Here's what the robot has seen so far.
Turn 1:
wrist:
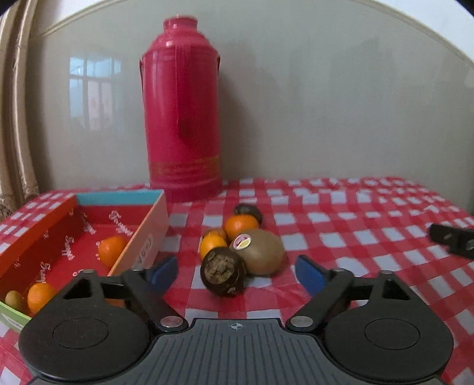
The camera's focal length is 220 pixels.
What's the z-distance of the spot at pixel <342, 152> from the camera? 52.1 cm
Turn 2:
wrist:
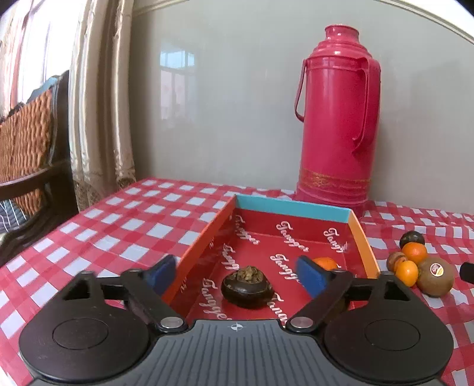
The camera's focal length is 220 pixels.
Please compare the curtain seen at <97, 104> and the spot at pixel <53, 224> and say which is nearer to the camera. the curtain seen at <97, 104>
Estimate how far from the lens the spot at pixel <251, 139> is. 51.9 cm
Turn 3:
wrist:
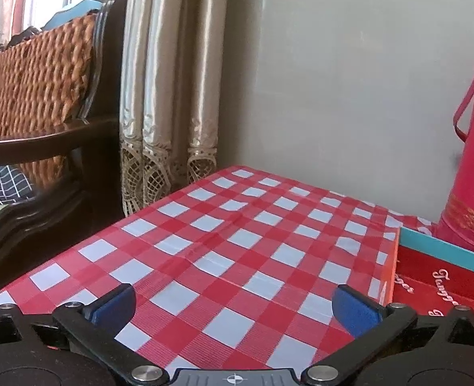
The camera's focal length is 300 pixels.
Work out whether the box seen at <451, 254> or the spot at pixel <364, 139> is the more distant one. the spot at pixel <364, 139>
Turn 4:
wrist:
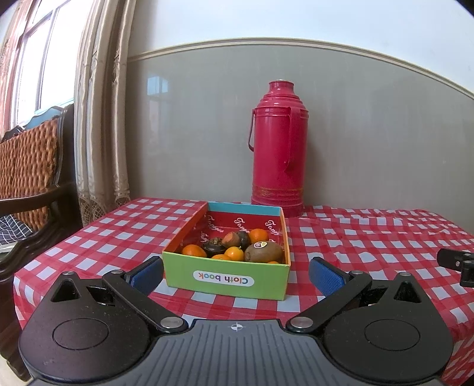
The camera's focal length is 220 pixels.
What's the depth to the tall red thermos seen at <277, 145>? 52.1 cm
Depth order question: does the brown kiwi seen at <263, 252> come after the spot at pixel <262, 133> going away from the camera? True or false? false
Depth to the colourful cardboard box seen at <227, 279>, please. 27.1 cm
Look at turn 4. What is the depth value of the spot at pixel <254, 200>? 60.9 cm
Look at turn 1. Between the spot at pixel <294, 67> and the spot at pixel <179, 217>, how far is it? 42.4 cm
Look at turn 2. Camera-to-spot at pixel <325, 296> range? 7.5 cm
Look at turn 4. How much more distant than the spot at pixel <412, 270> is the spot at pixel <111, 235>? 13.5 cm
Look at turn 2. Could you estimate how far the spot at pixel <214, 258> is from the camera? 25.1 cm
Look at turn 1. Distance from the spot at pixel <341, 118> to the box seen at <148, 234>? 51.1 cm
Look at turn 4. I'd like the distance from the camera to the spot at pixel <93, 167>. 62.4 cm
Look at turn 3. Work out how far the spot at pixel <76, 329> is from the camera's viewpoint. 7.2 cm
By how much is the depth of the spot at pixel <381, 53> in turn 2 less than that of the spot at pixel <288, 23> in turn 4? 20.8 cm
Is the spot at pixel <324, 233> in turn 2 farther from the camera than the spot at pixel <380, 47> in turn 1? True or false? false
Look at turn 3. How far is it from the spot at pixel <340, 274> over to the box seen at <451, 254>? 13.6 cm
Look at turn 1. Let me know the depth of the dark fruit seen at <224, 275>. 19.0 cm
